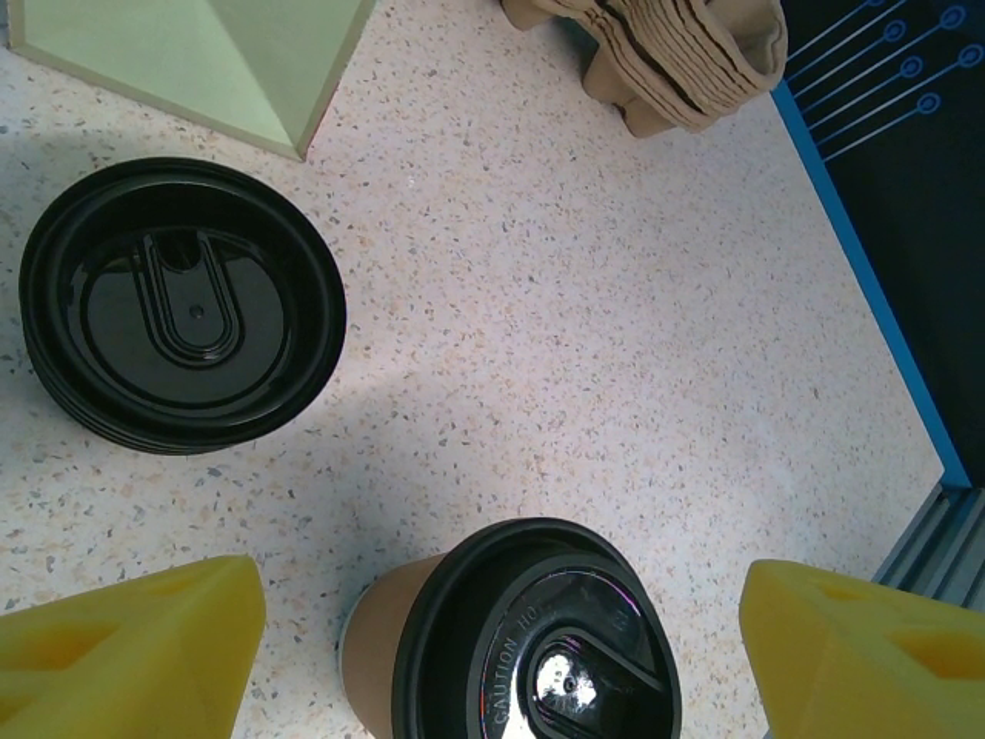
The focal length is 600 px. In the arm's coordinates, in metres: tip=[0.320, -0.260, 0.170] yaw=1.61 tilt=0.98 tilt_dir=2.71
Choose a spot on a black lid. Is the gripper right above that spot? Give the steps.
Black lid: at (539, 648)
Spot straight below the gripper: (258, 590)
Offset right in the picture ≈ 0.048 m
Offset up in the picture ≈ -0.014 m
Picture right, in the arm's axes = (cos(yaw), sin(yaw)) = (cos(1.61), sin(1.61)) = (-0.039, 0.999)
Picture up, in the arm's axes = (-sin(yaw), cos(yaw)) = (-0.999, -0.039)
Move = offset right × picture right + offset up × picture up = 0.048 × (-0.039, 0.999) + (-0.014) × (-0.999, -0.039) = (0.012, 0.048) m
New position = tip + move = (0.320, -0.260) + (0.012, 0.048) = (0.332, -0.212) m
Length of the move = √(0.012² + 0.048²) = 0.049 m
Lined up (within 0.02 m)? 0.049 ≥ 0.02, so no
